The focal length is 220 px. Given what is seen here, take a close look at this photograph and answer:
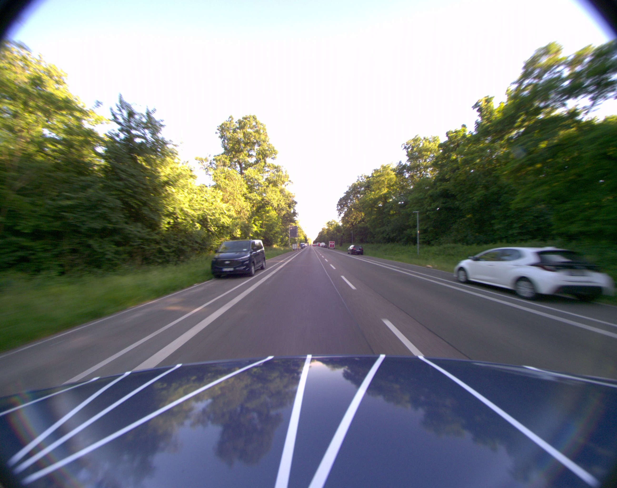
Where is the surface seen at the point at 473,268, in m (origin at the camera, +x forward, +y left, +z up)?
(8.06, -6.08, -0.82)

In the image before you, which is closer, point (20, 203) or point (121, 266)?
point (20, 203)

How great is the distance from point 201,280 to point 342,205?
64.3 m

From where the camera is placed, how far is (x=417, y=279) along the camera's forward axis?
10120 millimetres

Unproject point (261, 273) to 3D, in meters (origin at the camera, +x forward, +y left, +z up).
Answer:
(13.18, 2.92, -1.64)

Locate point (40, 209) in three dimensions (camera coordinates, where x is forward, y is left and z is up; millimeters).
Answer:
(10047, 12480, 1703)

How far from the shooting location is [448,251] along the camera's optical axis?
1975 centimetres

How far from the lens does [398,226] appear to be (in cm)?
3569

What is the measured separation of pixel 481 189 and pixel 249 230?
2881 centimetres

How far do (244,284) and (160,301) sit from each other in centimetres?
304

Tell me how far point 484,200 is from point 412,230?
12.9 meters

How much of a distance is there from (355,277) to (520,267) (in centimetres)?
567

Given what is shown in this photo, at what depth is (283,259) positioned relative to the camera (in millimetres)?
23991

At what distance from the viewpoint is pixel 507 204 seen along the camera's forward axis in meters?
19.5

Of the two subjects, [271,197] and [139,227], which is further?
[271,197]

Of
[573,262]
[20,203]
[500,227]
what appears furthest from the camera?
[500,227]

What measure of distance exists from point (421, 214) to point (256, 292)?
2839 centimetres

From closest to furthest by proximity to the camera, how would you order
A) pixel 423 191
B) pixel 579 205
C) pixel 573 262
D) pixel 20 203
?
pixel 573 262 < pixel 20 203 < pixel 579 205 < pixel 423 191

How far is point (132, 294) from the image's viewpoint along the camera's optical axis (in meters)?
6.77

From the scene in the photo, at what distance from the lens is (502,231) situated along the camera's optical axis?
2109cm

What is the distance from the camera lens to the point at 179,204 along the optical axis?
14571 millimetres

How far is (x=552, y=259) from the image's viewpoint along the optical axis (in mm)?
5886

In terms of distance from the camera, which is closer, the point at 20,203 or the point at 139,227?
the point at 20,203
